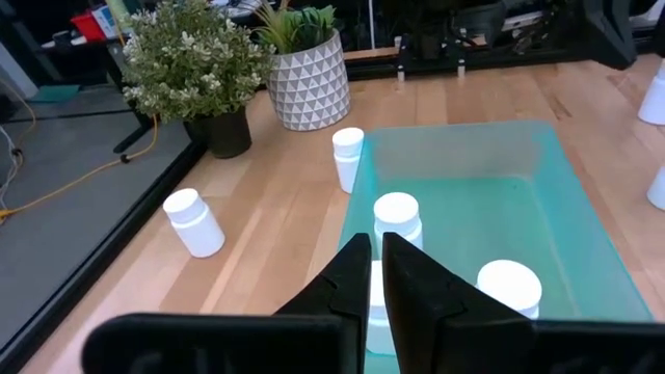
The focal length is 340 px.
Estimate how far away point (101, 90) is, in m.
4.237
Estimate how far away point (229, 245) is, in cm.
38.2
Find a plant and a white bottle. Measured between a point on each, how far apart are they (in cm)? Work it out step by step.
Plant: at (197, 71), depth ≈ 40.4 cm
White bottle: at (194, 224), depth ≈ 34.7 cm
Offset in the image plane ≈ 18.1 cm
Depth offset = 40.4 - 34.7 = 5.7 cm
Straight-line distance = sqrt(offset in the image plane^2 + depth offset^2) = sqrt(18.1^2 + 5.7^2) = 19.0 cm
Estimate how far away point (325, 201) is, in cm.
41.3
